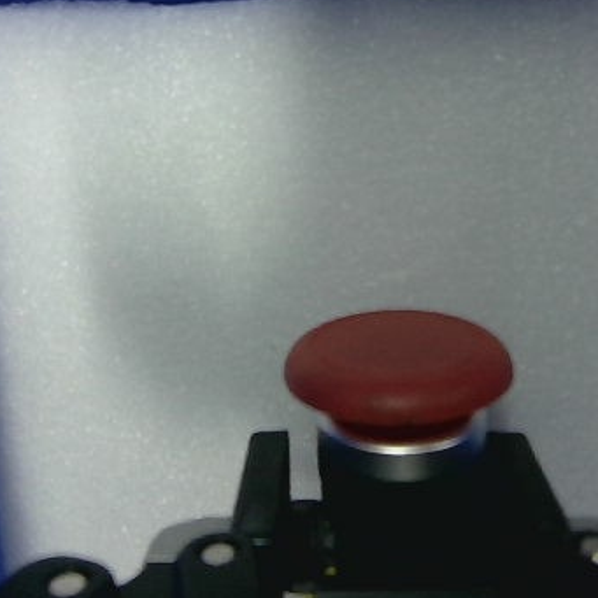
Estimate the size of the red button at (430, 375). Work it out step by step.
True size ≈ 3.9 cm
Edge pixels: (284, 375), (511, 375)
Size in pixels = 511 - 284 = 227 px
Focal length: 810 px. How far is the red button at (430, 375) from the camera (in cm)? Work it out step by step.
Distance from the camera = focal length * true size / size in pixels = 810 * 3.9 / 227 = 13.9 cm
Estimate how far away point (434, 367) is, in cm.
14.0
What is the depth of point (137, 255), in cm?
16.3
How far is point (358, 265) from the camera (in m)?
0.164
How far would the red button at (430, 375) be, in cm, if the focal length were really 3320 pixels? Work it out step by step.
Distance from the camera = focal length * true size / size in pixels = 3320 * 3.9 / 227 = 57.0 cm
